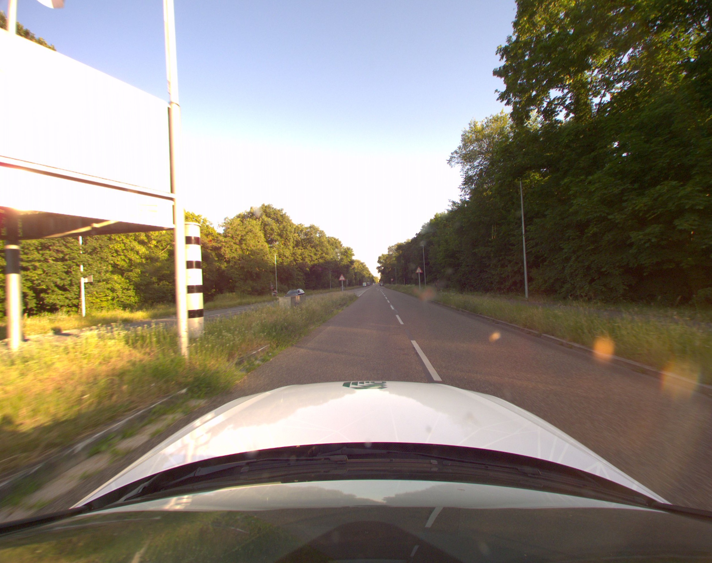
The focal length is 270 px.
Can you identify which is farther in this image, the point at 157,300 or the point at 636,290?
the point at 157,300

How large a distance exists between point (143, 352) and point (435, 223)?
5343 cm

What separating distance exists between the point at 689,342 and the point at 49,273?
2969 cm

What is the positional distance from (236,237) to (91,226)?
45135 mm

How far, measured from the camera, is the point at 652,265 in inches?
473

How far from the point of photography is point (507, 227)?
20.3 m

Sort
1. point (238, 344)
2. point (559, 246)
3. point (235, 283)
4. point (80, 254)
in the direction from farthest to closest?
point (235, 283) > point (80, 254) > point (559, 246) > point (238, 344)

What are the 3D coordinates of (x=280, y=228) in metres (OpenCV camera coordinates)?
(-18.54, -11.63, 61.46)

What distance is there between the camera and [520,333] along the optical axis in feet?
25.3

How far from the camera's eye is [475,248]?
26674 mm

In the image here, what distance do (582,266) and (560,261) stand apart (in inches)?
60.5

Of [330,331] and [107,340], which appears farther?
[330,331]

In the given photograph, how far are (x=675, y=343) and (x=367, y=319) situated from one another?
8.63 meters

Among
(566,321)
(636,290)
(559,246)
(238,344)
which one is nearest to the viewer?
(238,344)

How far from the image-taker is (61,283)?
61.4ft

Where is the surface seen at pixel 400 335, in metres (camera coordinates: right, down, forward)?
(1.16, 1.62, 7.93)

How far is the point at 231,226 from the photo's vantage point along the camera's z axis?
4755 centimetres

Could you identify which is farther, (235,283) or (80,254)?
(235,283)

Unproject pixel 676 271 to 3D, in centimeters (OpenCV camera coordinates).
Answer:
(1481, -39, 1251)

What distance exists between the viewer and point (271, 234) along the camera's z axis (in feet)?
235

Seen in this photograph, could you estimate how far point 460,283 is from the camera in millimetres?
29165

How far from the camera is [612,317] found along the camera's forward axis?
6493 mm

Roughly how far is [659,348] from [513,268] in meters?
16.0
